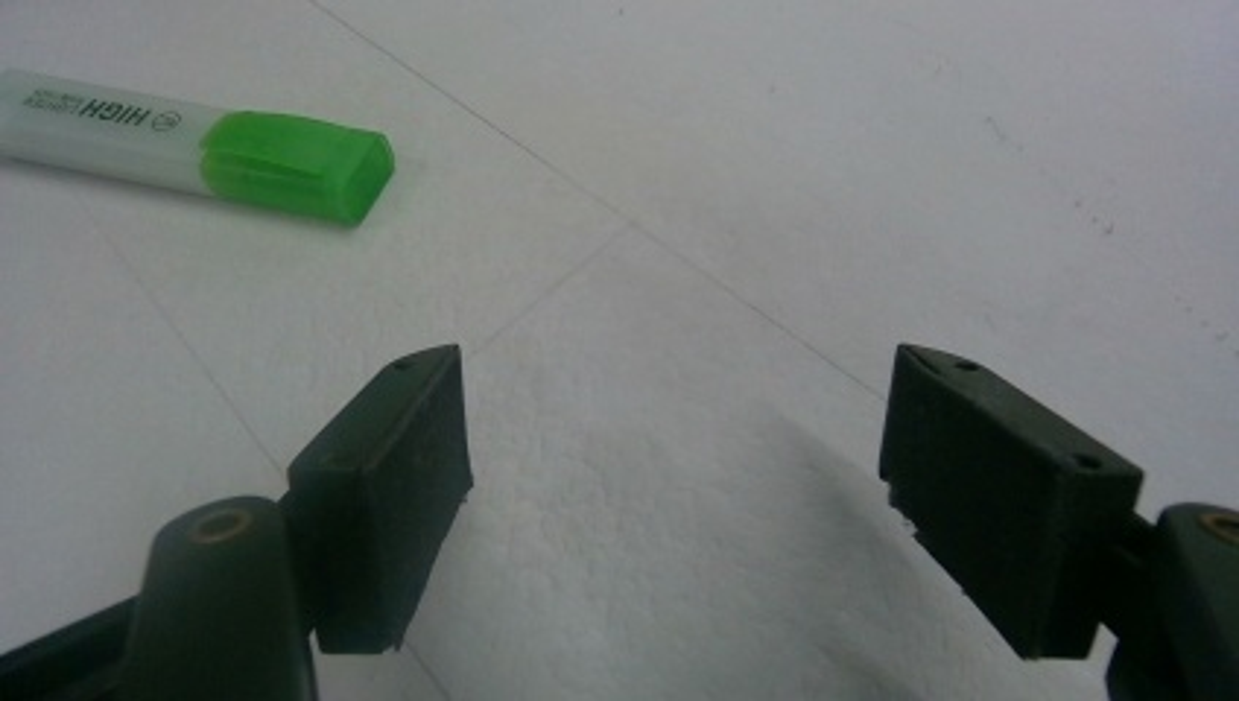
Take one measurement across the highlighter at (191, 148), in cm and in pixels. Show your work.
Real span ~ 2.3 cm
Endpoints: (183, 191), (200, 105)
Span in the image = sqrt((200 - 183)**2 + (191 - 105)**2) = 88 px
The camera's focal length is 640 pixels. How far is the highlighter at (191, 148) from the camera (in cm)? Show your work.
Distance = focal length * real span / span in the image = 640 * 2.3 / 88 = 16.7 cm
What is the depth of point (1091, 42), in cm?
17.6
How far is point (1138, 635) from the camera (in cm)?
6.3
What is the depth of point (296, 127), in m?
0.15
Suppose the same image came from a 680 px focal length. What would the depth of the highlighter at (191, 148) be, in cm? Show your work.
Distance = focal length * real span / span in the image = 680 * 2.3 / 88 = 17.8 cm
